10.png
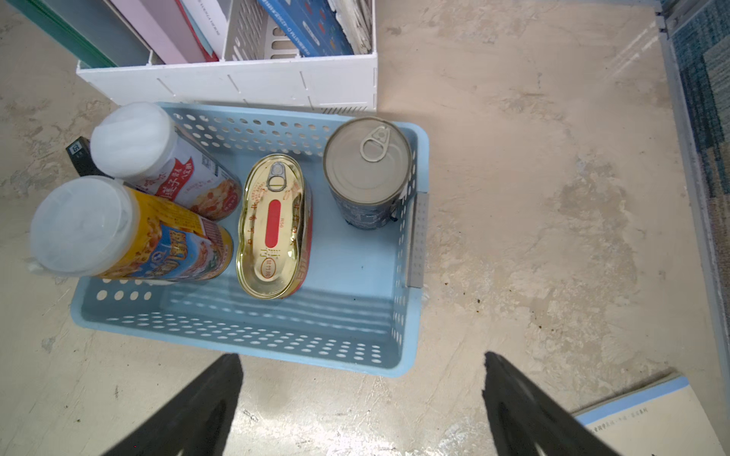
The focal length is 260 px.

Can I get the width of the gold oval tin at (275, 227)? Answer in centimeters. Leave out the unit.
7.7

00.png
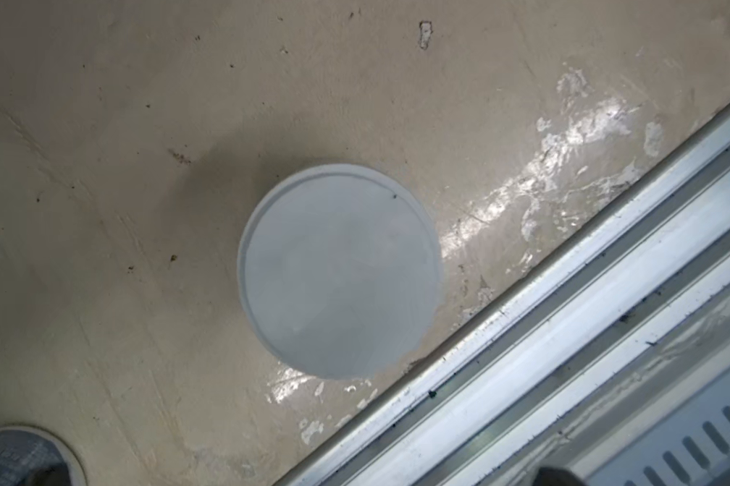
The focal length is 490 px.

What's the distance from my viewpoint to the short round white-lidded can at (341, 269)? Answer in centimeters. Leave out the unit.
14.9

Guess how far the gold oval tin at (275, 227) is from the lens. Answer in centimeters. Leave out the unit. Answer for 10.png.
27.5

